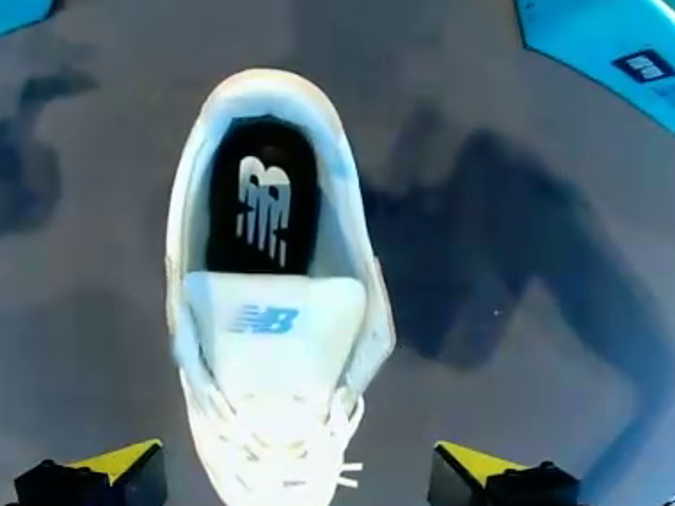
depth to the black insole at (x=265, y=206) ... 20.0 cm
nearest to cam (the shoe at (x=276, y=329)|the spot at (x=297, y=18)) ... the shoe at (x=276, y=329)
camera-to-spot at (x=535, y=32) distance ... 25.8 cm
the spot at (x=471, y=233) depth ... 27.3 cm
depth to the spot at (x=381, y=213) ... 25.8 cm
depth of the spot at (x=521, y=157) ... 27.9 cm
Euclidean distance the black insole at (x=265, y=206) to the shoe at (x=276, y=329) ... 8.3 cm
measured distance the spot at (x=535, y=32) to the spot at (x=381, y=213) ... 23.0 cm
